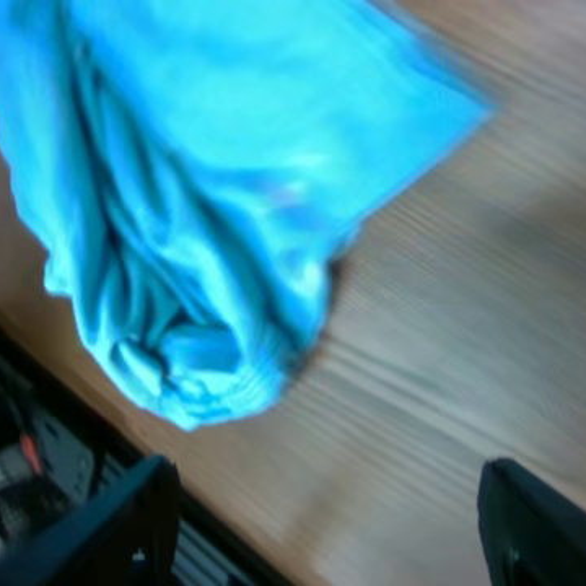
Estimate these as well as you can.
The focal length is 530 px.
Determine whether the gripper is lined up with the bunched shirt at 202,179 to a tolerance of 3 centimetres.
no
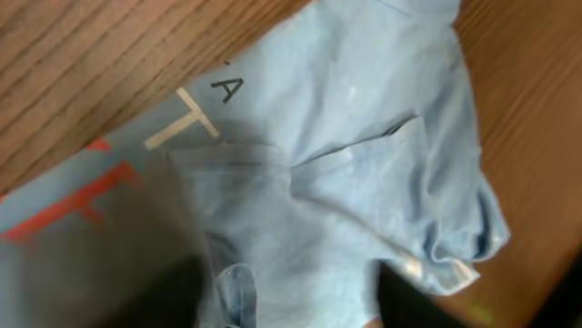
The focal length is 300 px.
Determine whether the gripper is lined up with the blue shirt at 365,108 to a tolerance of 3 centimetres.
no
